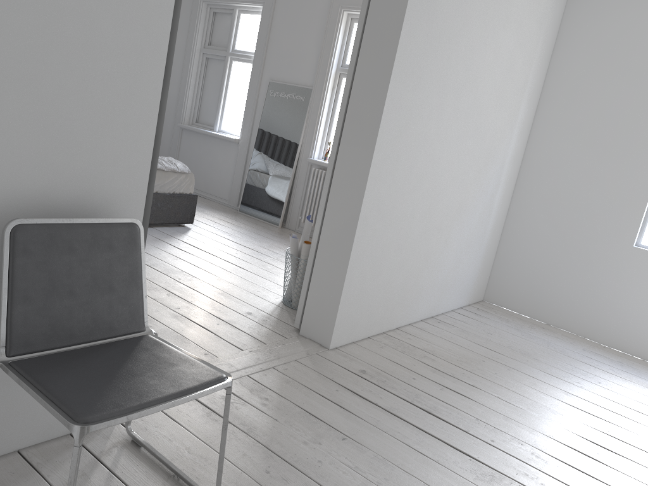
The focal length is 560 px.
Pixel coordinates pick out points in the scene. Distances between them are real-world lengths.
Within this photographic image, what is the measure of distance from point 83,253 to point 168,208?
11.5 ft

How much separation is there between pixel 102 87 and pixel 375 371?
198 centimetres

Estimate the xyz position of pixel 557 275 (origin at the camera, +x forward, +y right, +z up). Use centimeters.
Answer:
(457, 190, -28)

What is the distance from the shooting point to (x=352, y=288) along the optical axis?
10.3 feet

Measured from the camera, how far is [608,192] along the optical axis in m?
4.32

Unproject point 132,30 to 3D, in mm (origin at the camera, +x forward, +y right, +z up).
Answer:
(1693, -577, 635)

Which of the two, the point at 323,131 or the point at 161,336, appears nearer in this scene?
the point at 161,336

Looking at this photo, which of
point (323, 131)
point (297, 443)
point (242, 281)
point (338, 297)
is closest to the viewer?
point (297, 443)

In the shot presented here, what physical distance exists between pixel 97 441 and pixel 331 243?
1.58m

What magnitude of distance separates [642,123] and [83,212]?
4026 mm

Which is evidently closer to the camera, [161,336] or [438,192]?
[161,336]

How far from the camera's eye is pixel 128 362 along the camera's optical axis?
1.57 meters

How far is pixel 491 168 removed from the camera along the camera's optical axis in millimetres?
4231

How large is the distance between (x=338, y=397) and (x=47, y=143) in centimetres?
166

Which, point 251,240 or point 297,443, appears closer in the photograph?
point 297,443

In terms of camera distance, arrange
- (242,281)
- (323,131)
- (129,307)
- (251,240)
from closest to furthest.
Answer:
(129,307) < (242,281) < (251,240) < (323,131)

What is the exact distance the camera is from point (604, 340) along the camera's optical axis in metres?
4.38

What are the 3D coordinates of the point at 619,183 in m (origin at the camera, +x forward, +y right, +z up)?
(4.27, 2.25, 0.44)

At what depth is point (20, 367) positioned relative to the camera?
4.71ft

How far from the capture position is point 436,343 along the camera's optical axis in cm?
361

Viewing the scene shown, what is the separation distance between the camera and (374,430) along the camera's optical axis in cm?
238

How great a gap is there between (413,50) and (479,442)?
1.95m

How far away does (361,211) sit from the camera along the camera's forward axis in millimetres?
2983
